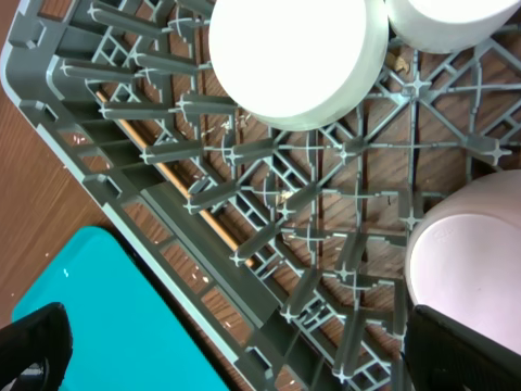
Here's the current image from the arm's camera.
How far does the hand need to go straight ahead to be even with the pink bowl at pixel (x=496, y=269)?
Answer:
The pink bowl at pixel (x=496, y=269) is 2.9 in ahead.
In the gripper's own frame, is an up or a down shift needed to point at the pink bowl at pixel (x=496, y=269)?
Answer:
To aim directly at the pink bowl at pixel (x=496, y=269), the end effector must shift, in its own frame, down.
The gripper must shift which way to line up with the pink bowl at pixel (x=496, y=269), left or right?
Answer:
My answer: right.
